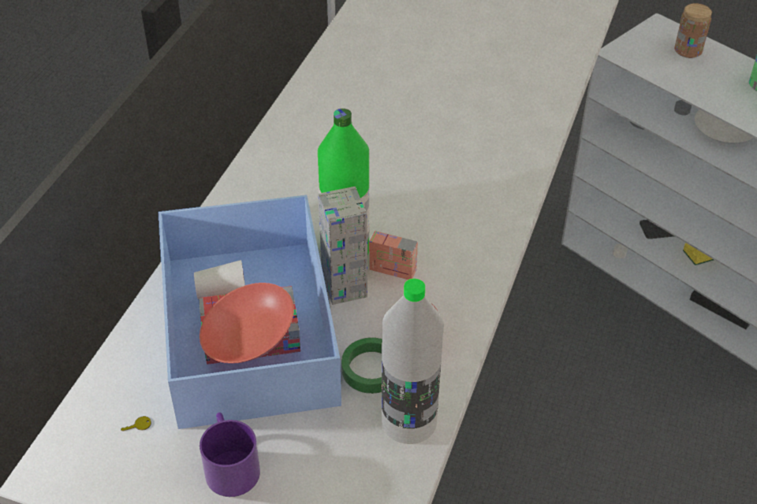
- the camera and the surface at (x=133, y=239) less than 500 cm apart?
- Yes.
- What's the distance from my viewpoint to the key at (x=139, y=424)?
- Roughly 169 cm.
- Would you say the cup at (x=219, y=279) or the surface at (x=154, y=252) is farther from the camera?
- The surface at (x=154, y=252).
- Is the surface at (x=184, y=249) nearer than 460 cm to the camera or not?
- Yes.
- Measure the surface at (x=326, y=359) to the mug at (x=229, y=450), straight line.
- Roughly 21 cm.
